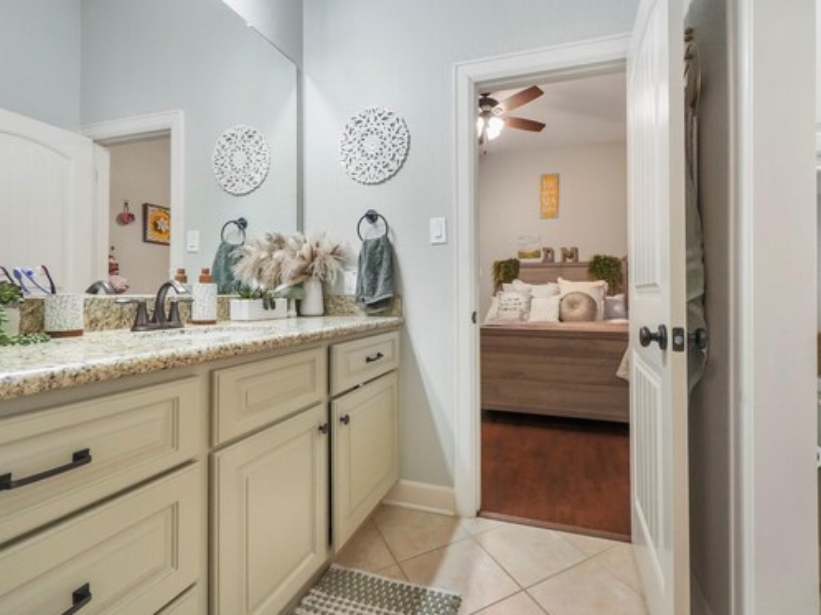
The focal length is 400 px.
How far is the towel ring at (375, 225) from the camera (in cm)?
186.8
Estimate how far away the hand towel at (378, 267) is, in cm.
180.8
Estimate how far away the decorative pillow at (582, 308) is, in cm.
372.1
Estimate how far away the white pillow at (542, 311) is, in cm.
378.3
